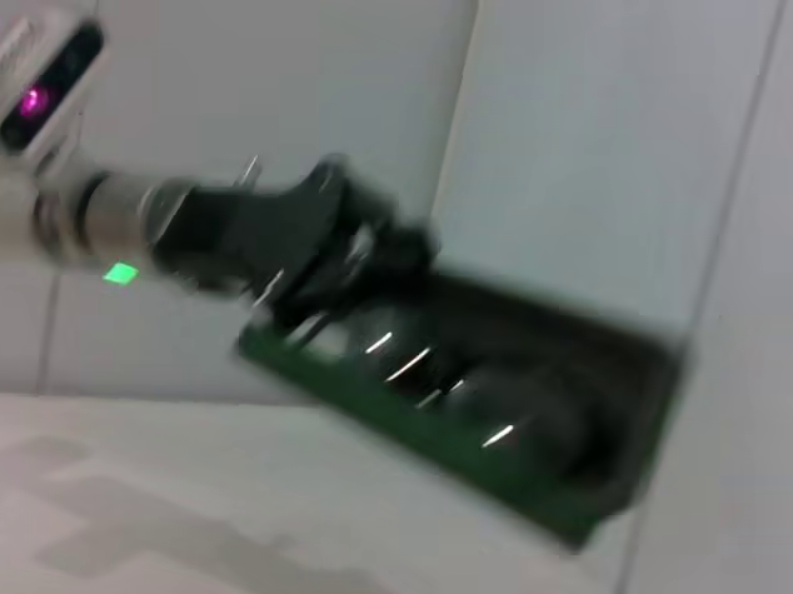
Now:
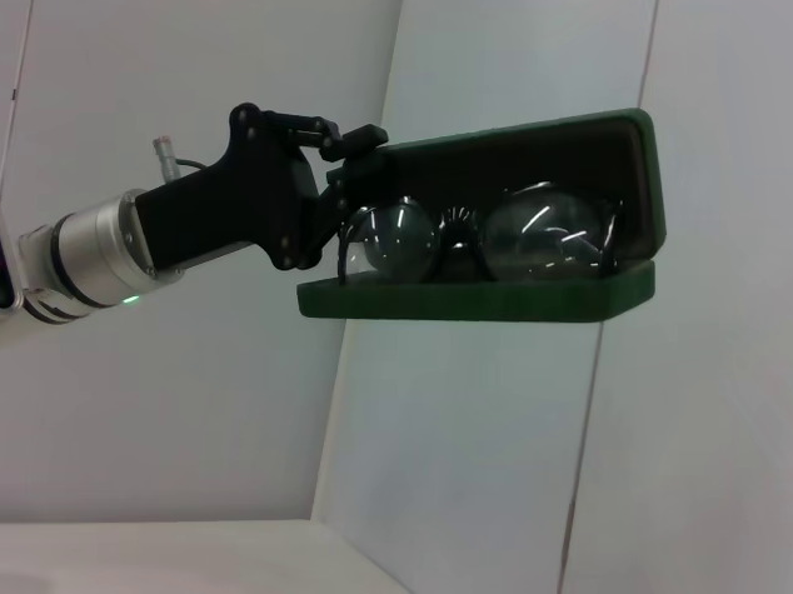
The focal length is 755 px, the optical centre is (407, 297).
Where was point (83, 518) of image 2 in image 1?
[167, 394]
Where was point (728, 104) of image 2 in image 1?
out of view
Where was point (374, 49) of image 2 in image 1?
out of view
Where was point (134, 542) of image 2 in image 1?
[216, 419]
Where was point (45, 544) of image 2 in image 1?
[132, 416]
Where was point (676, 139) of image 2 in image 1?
out of view
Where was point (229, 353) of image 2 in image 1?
hidden
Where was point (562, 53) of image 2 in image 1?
out of view
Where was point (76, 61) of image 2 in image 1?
out of view
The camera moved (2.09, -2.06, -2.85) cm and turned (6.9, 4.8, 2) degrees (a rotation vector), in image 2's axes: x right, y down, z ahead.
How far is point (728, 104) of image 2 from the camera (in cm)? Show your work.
Match in image 1: out of view, so can't triangulate
Depth by eye ≈ 52.6 cm
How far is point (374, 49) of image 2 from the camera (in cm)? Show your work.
Match in image 1: out of view, so can't triangulate
Depth by eye ≈ 91.4 cm
